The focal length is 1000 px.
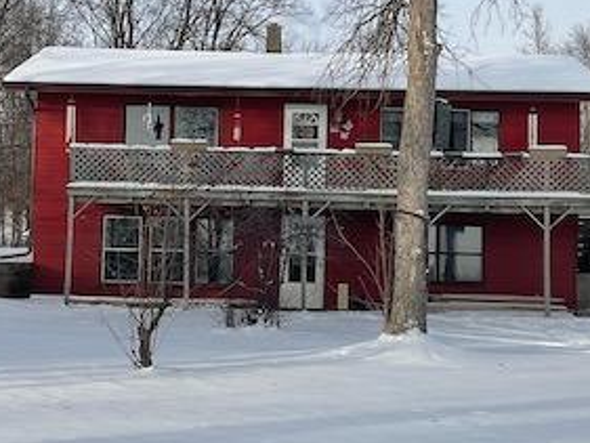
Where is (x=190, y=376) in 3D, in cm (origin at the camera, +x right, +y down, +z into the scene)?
(-105, 154, 995)

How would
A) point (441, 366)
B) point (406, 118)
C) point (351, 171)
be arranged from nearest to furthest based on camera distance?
point (441, 366) → point (406, 118) → point (351, 171)

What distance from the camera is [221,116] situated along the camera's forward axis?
2368 cm

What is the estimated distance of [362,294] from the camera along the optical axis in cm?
2329

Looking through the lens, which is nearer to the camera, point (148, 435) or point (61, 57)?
point (148, 435)

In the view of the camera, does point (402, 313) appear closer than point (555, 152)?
Yes

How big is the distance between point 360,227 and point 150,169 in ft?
17.1

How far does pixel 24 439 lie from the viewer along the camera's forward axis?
6517 mm

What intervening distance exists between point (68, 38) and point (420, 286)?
36.1 meters

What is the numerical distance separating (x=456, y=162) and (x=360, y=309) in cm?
405

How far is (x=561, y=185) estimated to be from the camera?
2176cm

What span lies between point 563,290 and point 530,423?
53.6ft

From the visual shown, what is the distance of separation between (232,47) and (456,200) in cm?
2726

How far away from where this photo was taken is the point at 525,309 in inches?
897

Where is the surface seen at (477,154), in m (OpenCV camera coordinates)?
(4.01, -1.48, 22.04)

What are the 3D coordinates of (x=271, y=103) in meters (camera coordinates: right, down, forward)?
(-0.55, -2.77, 23.51)

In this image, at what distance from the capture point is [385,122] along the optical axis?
77.0ft

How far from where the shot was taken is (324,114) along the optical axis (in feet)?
77.3

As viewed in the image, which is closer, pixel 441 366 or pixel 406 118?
pixel 441 366

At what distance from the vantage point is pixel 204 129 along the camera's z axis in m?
23.7

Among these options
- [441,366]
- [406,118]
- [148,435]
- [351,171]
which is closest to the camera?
[148,435]

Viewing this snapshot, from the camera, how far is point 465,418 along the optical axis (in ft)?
25.9

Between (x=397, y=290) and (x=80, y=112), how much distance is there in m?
12.6
